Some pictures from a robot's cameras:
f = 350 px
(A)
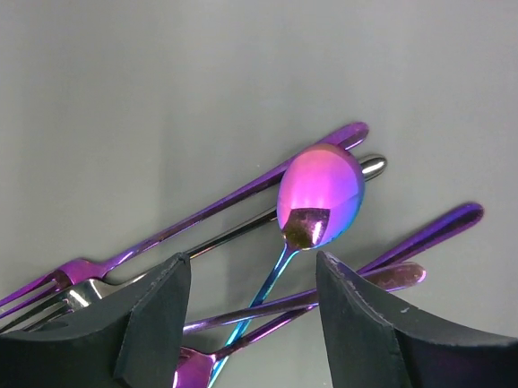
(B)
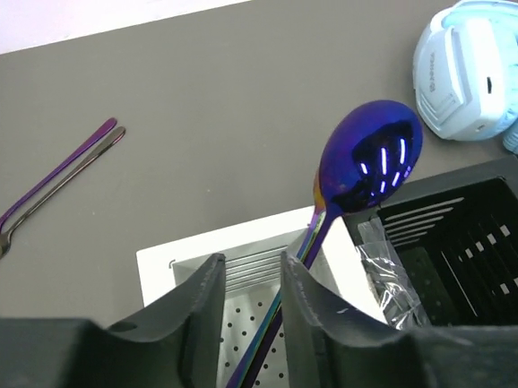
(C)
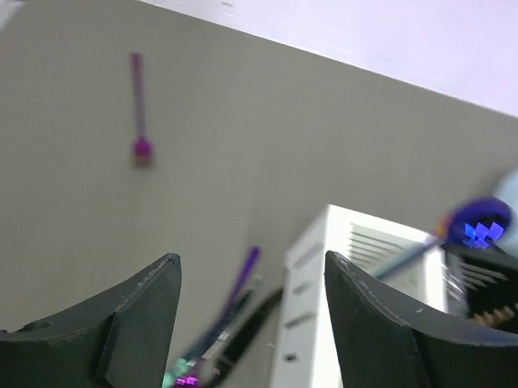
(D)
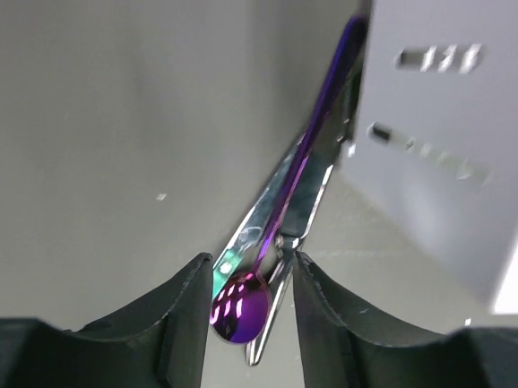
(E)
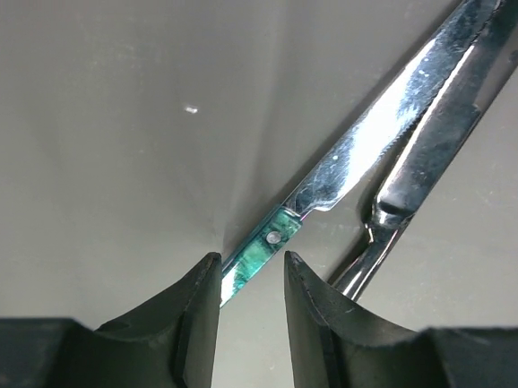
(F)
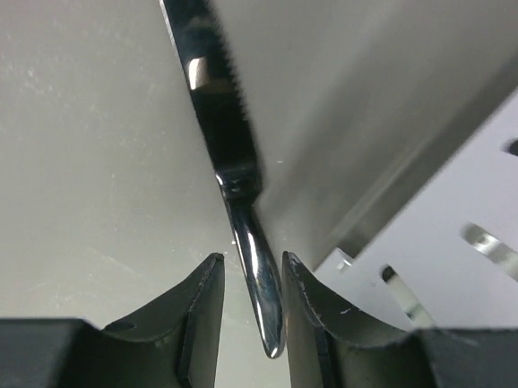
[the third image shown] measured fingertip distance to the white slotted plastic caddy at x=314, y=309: 6 inches
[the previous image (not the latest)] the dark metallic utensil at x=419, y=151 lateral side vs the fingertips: right
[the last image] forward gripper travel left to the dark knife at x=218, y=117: 2 inches
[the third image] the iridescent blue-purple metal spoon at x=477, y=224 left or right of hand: right
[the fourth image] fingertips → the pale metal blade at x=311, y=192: 3 inches
